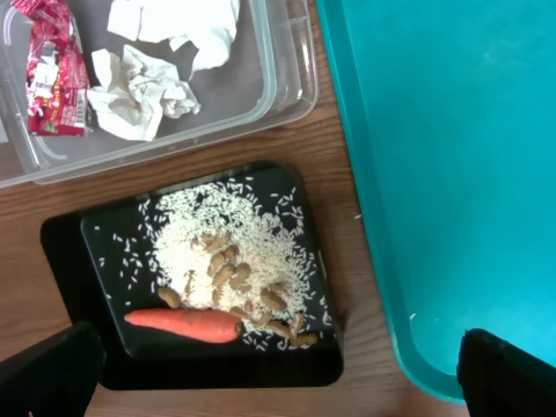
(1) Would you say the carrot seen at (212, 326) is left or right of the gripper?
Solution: Left, I think.
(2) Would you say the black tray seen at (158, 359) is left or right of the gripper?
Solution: Left, I think.
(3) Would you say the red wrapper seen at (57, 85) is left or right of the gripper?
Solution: Left, I think.
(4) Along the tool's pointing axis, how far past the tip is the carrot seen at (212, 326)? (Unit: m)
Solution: About 0.192 meters, forward only.
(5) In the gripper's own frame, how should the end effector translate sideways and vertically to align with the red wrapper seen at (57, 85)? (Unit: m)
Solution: You'd move 0.198 meters left and 0.026 meters up.
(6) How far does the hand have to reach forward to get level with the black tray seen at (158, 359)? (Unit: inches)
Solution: About 8.6 inches along the axis.
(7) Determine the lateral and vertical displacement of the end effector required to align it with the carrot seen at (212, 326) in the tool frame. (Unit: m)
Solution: Go 0.063 meters left and 0.176 meters down.
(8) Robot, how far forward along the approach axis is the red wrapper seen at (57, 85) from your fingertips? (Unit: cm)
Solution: I'd say 27.3 centimeters.
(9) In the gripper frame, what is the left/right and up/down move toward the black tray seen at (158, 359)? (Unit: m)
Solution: You'd move 0.132 meters left and 0.250 meters down.
